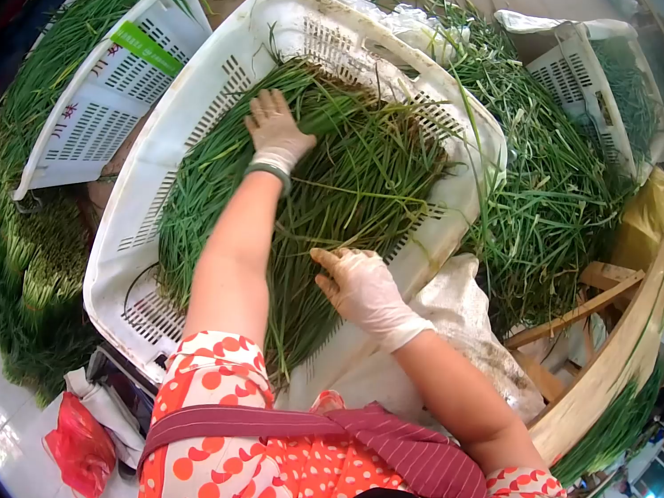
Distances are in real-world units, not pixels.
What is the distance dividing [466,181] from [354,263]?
23.1 cm

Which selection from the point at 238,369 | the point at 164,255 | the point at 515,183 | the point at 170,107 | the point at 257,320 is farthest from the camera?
the point at 164,255

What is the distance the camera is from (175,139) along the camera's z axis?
1.198ft

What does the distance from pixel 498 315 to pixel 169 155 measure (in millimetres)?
757

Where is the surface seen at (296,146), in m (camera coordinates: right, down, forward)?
(-0.055, -0.156, 0.392)

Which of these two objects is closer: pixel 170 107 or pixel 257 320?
pixel 257 320

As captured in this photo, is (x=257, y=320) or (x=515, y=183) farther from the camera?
(x=515, y=183)

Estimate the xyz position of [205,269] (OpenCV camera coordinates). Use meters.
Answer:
(-0.118, 0.019, 0.236)

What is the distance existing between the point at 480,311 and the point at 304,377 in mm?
336

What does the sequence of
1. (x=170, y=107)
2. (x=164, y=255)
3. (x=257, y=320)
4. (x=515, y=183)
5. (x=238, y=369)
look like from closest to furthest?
(x=238, y=369)
(x=257, y=320)
(x=170, y=107)
(x=515, y=183)
(x=164, y=255)

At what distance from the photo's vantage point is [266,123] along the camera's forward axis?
392mm

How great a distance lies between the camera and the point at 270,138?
380 millimetres

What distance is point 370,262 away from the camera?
0.309 metres

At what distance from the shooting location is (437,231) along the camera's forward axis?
0.368 m

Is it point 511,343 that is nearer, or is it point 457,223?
point 457,223

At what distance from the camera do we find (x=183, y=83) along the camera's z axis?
0.935 ft

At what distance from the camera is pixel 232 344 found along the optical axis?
187 mm

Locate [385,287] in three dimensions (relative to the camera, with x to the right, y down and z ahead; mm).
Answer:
(59, 43, 293)

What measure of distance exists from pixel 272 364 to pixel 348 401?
0.261m

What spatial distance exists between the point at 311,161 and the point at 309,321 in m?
0.299

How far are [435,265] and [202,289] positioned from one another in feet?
0.943

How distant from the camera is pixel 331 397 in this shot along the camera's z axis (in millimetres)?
263

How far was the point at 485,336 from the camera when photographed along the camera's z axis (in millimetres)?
283
